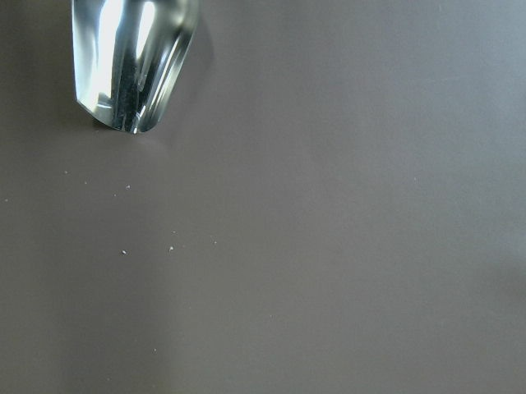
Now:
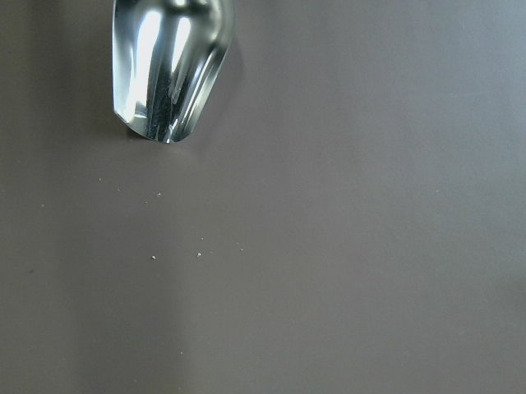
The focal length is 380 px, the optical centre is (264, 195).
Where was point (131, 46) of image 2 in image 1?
[92, 32]
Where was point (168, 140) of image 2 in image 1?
[136, 130]
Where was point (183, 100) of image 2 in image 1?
[150, 88]
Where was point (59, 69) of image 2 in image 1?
[20, 57]
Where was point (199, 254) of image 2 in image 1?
[171, 248]
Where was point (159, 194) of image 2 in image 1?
[128, 187]
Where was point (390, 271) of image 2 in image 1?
[368, 261]
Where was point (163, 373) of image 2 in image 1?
[136, 370]
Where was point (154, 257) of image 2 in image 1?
[124, 252]
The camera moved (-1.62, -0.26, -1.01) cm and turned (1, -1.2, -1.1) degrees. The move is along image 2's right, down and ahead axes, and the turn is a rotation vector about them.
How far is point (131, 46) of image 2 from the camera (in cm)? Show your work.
In image 1: (92, 32)
Lens distortion: small
Without the rotation = (92, 32) rotated by (-1, 1.2, 1.1) degrees = (106, 38)
Disparity in x = 106 - 131 = -25 px
Pixels from centre = 106 - 264 = -158 px
Depth = (focal length * move right - pixels from centre * move ahead) / disparity = (380 * (-1.62) - (-158) * (-1.01)) / (-25) = (-615.6 - 159.58) / (-25) = -775.18 / (-25) = 31.0 cm
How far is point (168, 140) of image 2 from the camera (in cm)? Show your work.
In image 1: (136, 130)
Lens distortion: small
Without the rotation = (136, 130) rotated by (-1, 1.2, 1.1) degrees = (146, 135)
Disparity in x = 146 - 168 = -22 px
Pixels from centre = 146 - 264 = -118 px
Depth = (focal length * move right - pixels from centre * move ahead) / disparity = (380 * (-1.62) - (-118) * (-1.01)) / (-22) = (-615.6 - 119.18) / (-22) = -734.78 / (-22) = 33.4 cm
